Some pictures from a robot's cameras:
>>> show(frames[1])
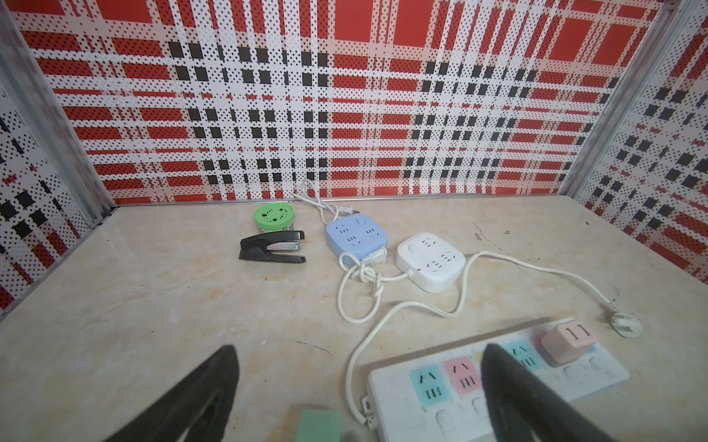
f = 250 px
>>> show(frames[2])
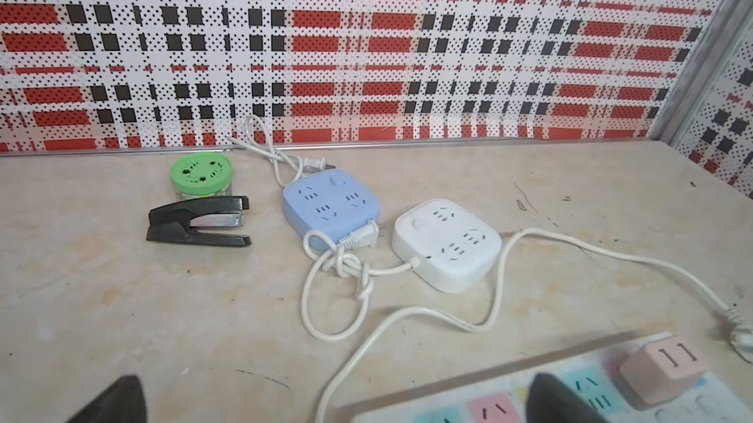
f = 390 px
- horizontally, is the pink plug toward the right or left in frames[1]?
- Right
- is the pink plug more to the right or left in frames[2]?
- Right
